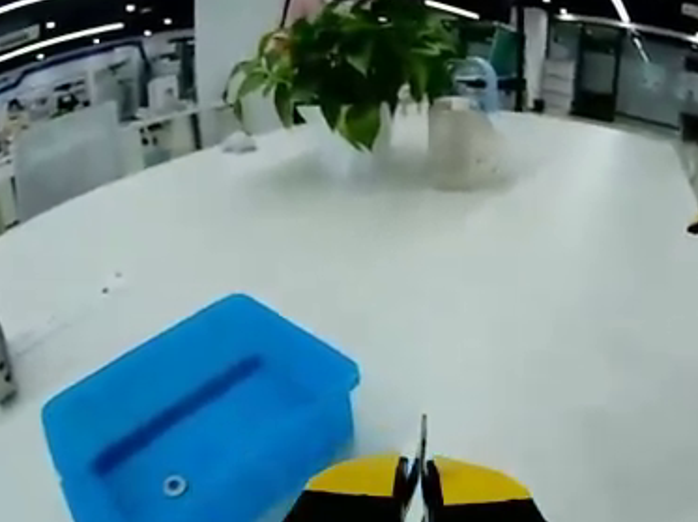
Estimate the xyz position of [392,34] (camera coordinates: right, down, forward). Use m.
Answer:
(0.052, -0.338, 0.515)

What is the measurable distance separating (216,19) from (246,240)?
3.671 meters

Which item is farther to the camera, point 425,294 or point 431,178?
point 431,178

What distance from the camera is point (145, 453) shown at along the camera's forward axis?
0.210m

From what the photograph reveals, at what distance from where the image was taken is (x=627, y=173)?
676 mm

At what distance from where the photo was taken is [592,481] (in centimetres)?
16.3

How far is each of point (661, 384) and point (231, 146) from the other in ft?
3.401

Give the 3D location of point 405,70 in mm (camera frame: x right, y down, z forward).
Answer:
(76, -291, 544)

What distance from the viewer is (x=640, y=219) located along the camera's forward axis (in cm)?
46.1

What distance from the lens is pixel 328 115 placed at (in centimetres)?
58.1

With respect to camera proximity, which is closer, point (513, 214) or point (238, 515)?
point (238, 515)

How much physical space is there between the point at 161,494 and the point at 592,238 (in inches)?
19.83

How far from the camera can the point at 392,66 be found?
53.8 cm

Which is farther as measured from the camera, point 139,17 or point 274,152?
point 139,17

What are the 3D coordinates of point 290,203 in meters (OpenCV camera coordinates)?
(-0.088, -0.086, 0.581)

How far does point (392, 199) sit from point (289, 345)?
369 mm

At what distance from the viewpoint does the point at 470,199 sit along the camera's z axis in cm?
54.8

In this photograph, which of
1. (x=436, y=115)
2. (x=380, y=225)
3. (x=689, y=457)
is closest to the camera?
(x=689, y=457)

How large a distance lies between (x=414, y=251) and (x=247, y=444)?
0.273 meters

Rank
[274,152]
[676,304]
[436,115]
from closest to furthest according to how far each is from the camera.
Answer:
[676,304]
[436,115]
[274,152]

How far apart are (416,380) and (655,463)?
6.74 inches

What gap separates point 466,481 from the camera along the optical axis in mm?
84

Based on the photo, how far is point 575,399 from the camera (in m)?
0.219
